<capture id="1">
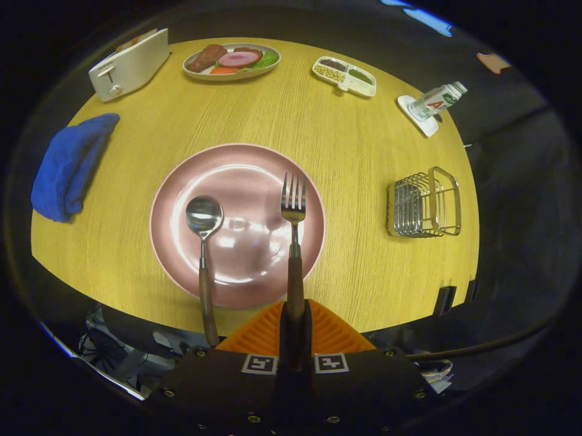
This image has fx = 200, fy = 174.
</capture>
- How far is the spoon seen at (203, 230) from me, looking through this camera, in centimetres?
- About 21.6 cm
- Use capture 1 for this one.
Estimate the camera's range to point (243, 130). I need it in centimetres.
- About 27.1 cm
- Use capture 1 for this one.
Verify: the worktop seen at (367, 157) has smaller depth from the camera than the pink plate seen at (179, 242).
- No
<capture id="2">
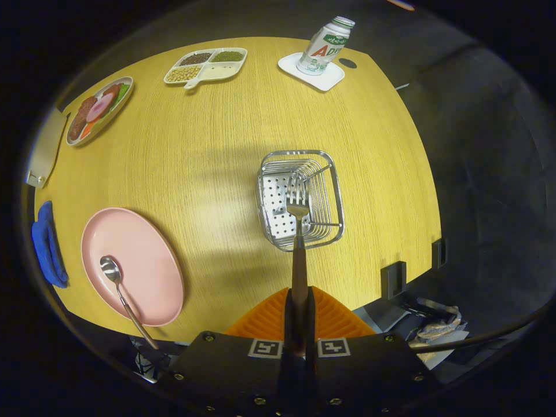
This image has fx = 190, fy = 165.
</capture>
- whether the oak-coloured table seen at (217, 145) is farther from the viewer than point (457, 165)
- No
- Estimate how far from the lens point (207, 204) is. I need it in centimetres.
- About 26.1 cm
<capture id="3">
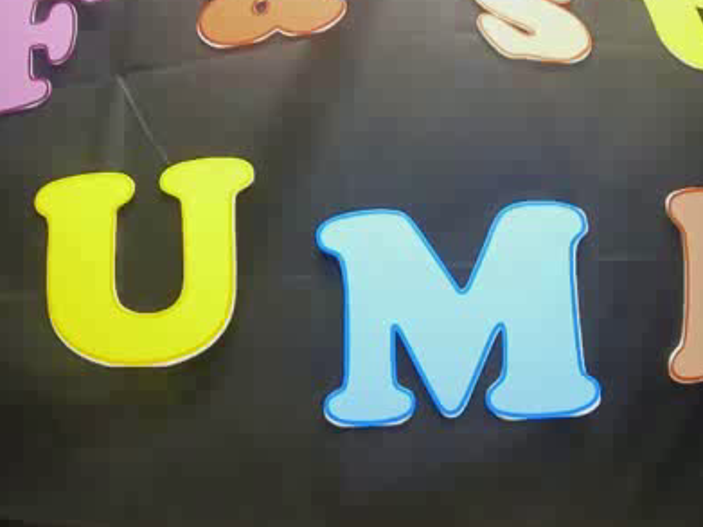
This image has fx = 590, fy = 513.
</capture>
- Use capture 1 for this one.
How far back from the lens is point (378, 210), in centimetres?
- About 30.5 cm
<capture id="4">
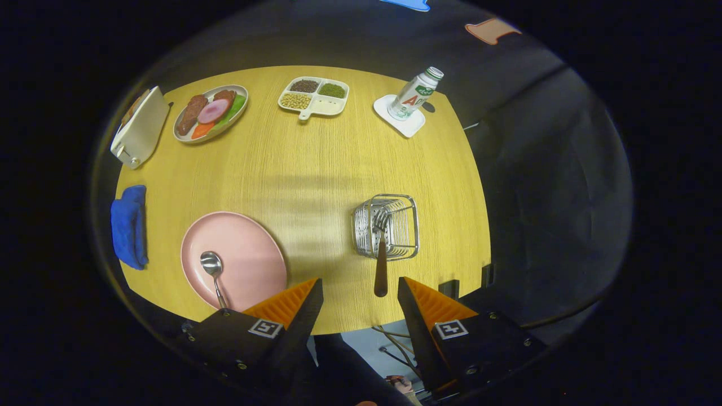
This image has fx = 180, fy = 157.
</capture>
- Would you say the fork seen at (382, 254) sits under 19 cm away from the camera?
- No
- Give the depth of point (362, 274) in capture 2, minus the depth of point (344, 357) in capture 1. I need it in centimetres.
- 24.2 cm
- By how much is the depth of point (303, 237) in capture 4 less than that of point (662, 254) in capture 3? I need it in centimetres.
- 47.5 cm
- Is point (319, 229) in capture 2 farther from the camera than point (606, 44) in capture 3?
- No
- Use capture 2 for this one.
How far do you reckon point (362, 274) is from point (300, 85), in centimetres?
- About 46.0 cm
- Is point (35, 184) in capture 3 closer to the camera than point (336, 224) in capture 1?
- No
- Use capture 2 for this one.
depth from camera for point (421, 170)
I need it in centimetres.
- About 37.2 cm
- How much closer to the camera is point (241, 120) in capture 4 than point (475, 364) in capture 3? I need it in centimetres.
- 44.1 cm
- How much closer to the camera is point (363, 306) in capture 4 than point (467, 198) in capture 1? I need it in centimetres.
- 9.6 cm
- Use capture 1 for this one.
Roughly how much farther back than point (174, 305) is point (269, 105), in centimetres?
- About 8.8 cm
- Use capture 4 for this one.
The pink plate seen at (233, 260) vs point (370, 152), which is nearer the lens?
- The pink plate seen at (233, 260)
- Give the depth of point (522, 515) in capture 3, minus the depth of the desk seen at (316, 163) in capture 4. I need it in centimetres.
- 38.5 cm
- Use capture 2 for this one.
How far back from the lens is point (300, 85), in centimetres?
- About 32.4 cm
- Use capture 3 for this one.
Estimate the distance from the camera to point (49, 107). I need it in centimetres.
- About 82.3 cm
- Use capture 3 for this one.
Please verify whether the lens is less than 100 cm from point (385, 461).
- Yes
